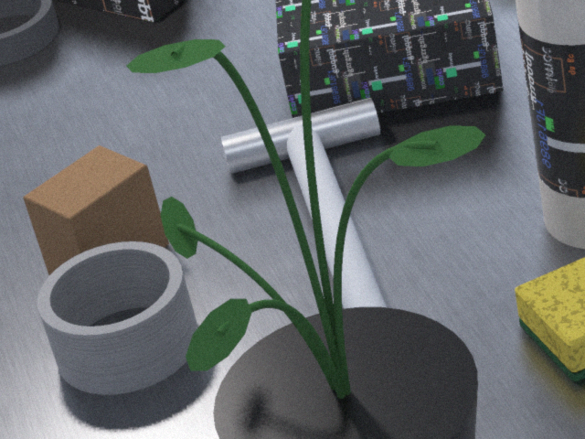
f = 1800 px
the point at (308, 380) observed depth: 89.5 cm
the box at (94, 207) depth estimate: 115.9 cm
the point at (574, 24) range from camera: 103.5 cm
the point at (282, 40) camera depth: 128.6 cm
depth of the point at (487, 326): 108.8 cm
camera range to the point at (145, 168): 118.2 cm
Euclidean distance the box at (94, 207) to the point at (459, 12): 30.4 cm
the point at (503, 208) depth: 118.2 cm
